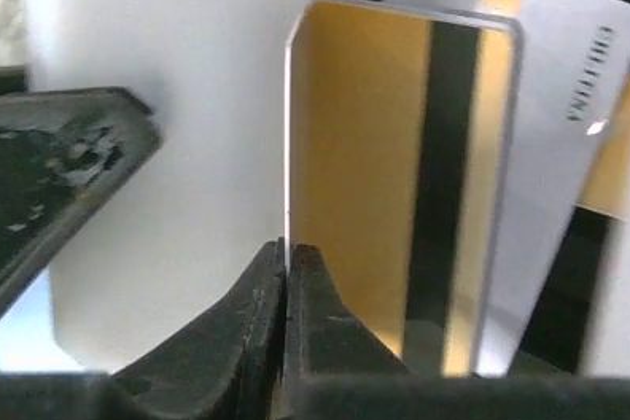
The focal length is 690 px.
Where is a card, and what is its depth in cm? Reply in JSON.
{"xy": [404, 72], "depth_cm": 13.9}
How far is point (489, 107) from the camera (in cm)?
13.4
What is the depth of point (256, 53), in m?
0.152
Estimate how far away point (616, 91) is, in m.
0.126
